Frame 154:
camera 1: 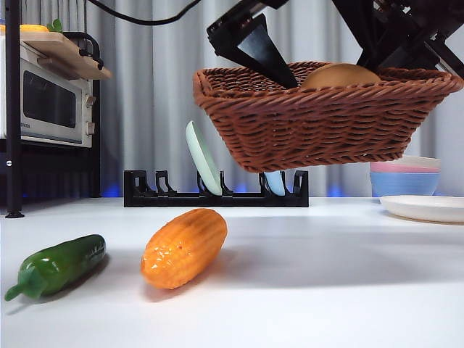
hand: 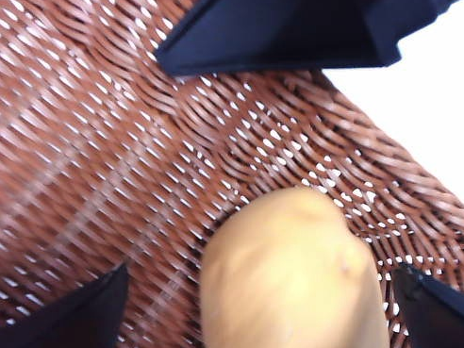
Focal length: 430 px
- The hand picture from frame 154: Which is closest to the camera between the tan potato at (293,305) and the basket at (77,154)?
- The tan potato.
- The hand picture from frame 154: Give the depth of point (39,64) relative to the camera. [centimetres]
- 20.2 centimetres.
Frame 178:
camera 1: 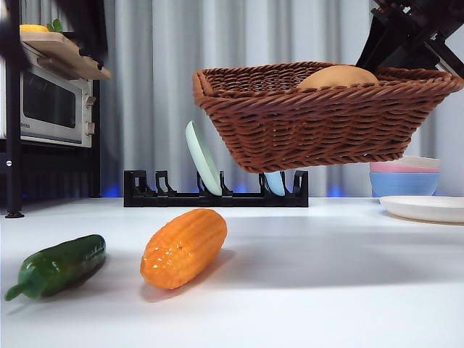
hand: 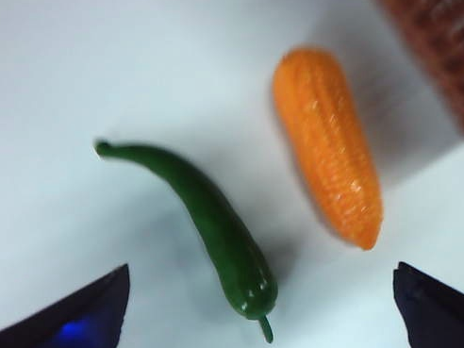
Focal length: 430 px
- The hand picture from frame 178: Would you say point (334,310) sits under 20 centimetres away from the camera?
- No.
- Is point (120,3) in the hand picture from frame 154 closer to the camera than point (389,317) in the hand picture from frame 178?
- Yes.
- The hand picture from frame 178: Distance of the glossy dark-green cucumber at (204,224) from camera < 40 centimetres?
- Yes.
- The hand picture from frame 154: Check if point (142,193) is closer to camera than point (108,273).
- No.
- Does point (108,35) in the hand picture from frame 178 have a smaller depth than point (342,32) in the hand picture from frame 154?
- No.
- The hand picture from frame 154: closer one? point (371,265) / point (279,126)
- Point (371,265).
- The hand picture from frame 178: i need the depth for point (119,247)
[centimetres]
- 29.7 centimetres.
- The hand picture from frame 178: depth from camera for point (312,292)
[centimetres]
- 28.1 centimetres.
